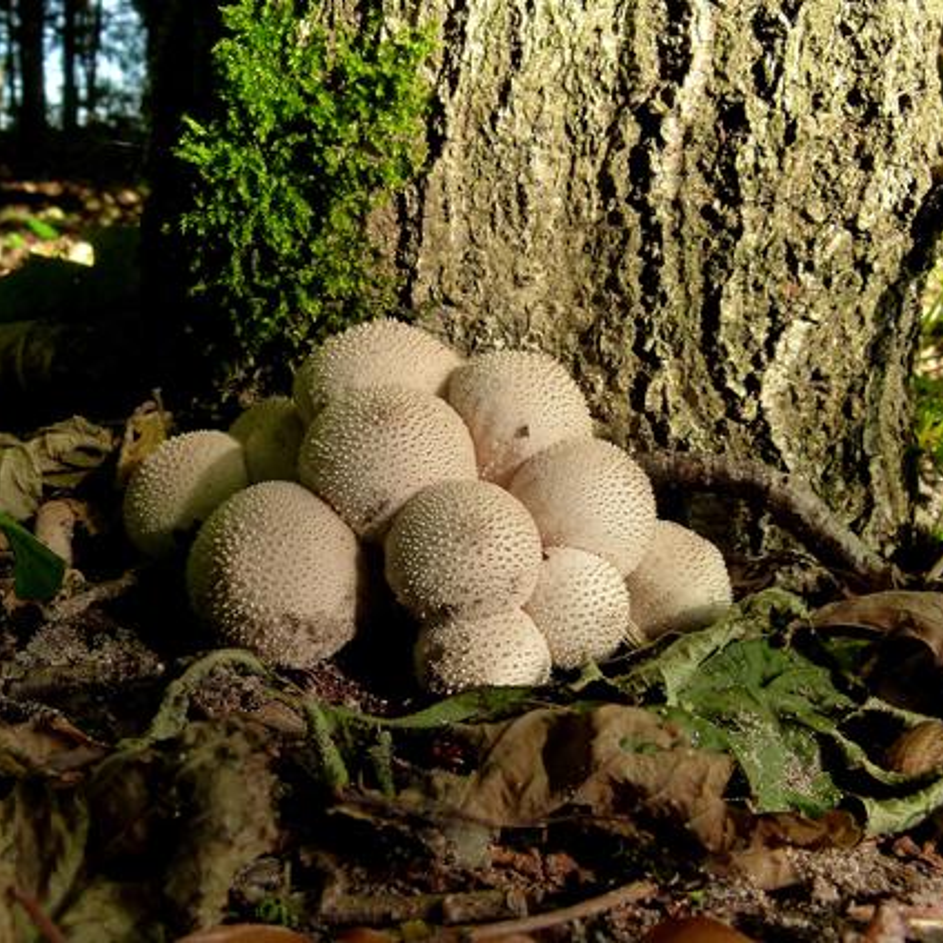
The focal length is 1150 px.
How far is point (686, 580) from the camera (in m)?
0.265
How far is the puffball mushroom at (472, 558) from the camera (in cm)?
23.7
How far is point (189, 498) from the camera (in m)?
0.275
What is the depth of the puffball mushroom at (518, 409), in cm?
26.9
